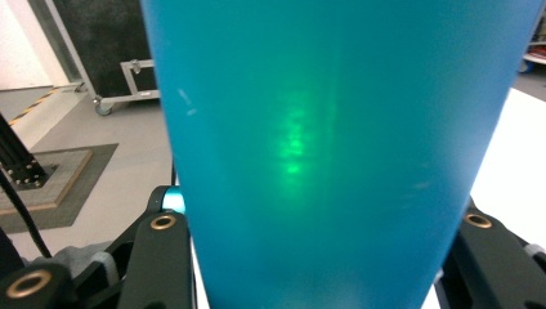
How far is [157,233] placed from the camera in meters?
0.07

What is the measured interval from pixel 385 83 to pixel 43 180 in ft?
5.60

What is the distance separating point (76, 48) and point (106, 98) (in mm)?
313

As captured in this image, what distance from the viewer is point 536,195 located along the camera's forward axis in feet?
0.91

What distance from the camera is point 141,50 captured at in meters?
1.64

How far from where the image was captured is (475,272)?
0.200 ft

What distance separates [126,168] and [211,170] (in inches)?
60.47

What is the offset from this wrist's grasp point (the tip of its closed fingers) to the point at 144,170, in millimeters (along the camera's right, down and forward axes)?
(-638, 75, 1259)

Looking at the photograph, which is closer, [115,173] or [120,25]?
[115,173]

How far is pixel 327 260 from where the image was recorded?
0.06 meters

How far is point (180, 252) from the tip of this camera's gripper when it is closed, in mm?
59

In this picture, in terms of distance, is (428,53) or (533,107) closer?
(428,53)

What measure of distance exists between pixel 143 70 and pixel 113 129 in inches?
16.28

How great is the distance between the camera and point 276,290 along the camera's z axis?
0.06m

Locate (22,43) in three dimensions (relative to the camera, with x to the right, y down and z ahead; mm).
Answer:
(-1929, -855, 2145)

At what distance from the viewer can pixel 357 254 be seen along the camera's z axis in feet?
0.18

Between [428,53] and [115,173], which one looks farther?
[115,173]

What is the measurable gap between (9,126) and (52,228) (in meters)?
0.49

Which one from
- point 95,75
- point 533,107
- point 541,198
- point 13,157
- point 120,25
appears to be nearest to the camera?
point 541,198

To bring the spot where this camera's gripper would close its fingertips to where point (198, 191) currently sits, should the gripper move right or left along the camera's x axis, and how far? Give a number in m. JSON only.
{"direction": "left", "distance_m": 0.023}

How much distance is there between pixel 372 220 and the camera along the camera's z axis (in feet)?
0.17

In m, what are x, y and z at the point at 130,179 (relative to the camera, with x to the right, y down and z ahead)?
(-0.675, 0.122, 1.325)

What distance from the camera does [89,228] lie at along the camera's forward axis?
110.0 cm

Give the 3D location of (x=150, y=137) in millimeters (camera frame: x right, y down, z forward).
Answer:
(-719, -98, 1633)

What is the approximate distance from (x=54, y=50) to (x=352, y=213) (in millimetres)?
2849

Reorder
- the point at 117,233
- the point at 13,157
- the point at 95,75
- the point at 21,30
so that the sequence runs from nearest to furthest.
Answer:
the point at 117,233, the point at 13,157, the point at 95,75, the point at 21,30

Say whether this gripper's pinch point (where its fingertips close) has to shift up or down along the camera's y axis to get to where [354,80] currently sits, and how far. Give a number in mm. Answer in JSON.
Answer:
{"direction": "up", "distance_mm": 17}
